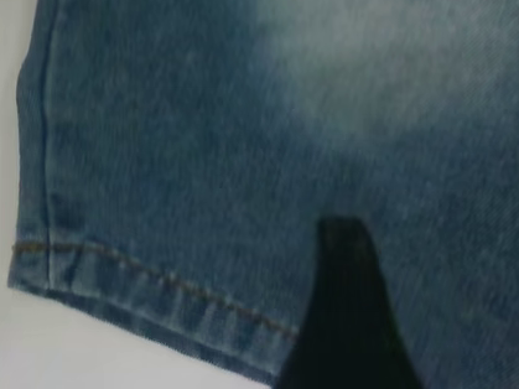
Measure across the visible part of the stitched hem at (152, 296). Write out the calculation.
Actual size ≈ 2.4 cm
Opposite edges: (138, 333), (162, 272)
Size in the image = √((162 − 138)² + (333 − 272)²) = 66 px
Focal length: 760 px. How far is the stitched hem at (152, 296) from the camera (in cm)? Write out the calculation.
Depth = focal length × actual size ÷ size in the image = 760 × 2.4 ÷ 66 = 27.6 cm
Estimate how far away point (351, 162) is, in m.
0.246
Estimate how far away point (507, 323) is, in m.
0.240
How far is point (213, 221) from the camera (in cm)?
25.6
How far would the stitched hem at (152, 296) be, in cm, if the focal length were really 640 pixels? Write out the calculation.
Depth = focal length × actual size ÷ size in the image = 640 × 2.4 ÷ 66 = 23.3 cm
